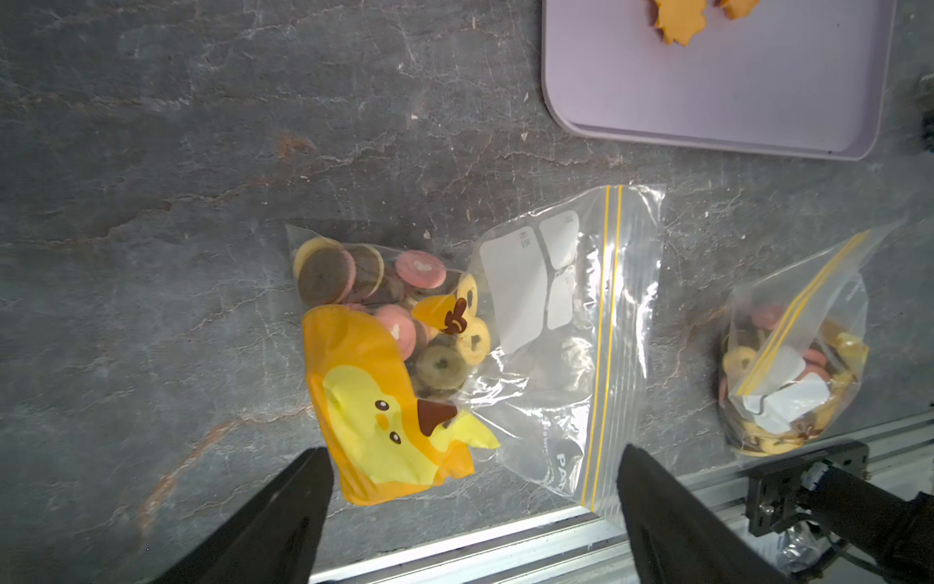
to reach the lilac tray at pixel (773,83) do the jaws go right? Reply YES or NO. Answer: YES
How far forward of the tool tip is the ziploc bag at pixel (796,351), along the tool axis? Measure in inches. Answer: Roughly 4.8 in ahead of the tips.
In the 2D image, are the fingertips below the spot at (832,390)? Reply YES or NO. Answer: YES.
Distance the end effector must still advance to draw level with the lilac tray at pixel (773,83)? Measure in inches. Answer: Approx. 10.6 in.
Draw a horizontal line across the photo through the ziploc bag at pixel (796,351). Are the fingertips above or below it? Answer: The fingertips appear below the ziploc bag at pixel (796,351) in the photo.
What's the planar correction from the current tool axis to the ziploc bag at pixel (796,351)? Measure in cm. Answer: It's 22.8 cm right and 5.5 cm down.
